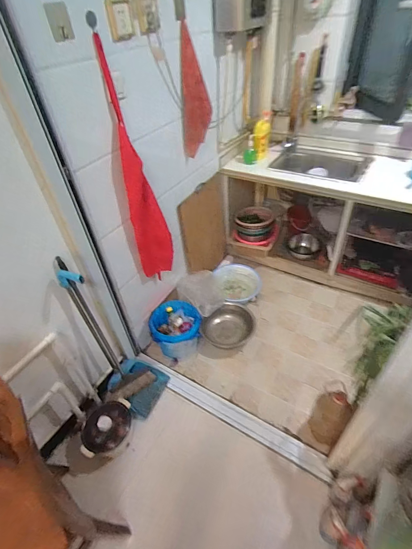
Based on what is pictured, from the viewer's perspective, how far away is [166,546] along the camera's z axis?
114.7cm

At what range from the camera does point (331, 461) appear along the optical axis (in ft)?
3.99

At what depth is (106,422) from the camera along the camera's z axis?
1352 millimetres

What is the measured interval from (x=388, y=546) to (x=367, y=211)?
5.343 ft

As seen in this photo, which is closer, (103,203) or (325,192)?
(103,203)

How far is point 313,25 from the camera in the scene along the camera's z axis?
1651 millimetres

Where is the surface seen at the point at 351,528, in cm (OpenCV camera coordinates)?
(52.4, 91.2, 109.3)

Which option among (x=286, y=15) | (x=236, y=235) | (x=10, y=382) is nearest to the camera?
(x=10, y=382)

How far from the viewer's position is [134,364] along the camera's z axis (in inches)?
62.67

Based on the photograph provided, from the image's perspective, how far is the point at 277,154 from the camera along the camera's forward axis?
1.96 metres

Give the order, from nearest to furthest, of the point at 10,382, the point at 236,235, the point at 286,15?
the point at 10,382
the point at 286,15
the point at 236,235

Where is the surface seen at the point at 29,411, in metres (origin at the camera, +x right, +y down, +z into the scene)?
(-0.667, 0.517, 1.149)

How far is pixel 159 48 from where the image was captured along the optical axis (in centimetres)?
121.7

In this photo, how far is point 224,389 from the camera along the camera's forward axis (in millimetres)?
1629

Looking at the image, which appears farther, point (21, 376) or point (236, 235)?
point (236, 235)

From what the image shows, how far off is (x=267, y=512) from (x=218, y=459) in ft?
0.87

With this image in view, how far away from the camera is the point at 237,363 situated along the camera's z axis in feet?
5.75

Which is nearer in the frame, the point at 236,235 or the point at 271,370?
the point at 271,370

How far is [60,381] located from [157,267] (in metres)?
0.70

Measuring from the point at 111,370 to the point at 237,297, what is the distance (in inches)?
38.08

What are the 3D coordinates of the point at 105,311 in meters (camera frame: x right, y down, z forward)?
(-0.479, 0.178, 1.453)

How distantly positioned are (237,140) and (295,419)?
5.530ft

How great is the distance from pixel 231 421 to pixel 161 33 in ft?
5.60
